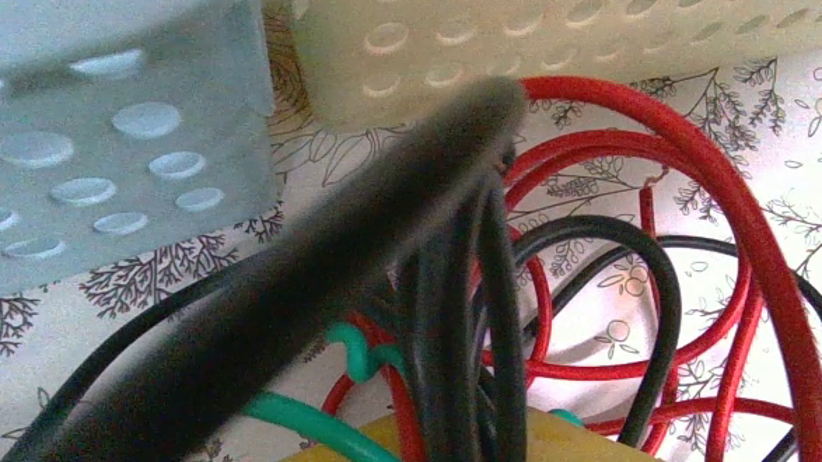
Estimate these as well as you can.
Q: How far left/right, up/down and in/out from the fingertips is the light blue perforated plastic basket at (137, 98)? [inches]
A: Left 2 inches, up 2 inches, forward 0 inches.
